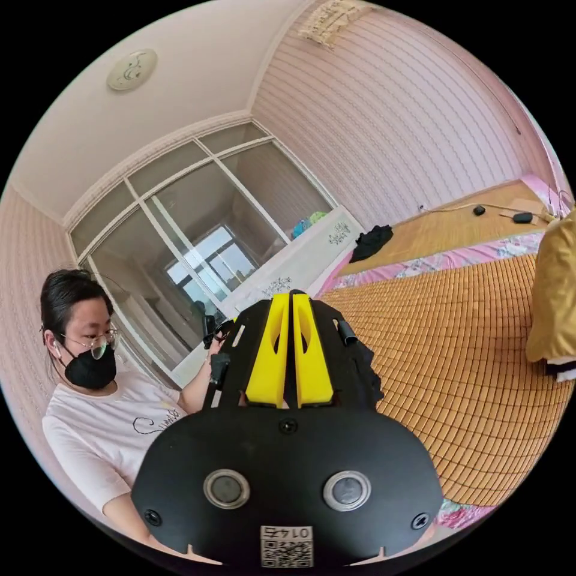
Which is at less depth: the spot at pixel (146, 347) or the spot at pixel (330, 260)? The spot at pixel (146, 347) is nearer the lens.
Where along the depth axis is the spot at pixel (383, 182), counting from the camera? About 132 cm.
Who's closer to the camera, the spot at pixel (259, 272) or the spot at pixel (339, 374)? I'd say the spot at pixel (339, 374).
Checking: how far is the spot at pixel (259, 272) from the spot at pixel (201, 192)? Roughly 103 cm in a straight line.
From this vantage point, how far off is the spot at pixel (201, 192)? That's 136 cm.
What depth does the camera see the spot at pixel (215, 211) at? Somewhere near 142 cm.
